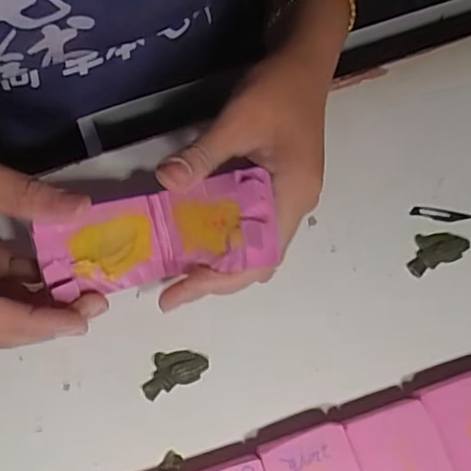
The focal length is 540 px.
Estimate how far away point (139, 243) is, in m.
0.241
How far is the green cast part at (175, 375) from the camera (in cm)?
29.7
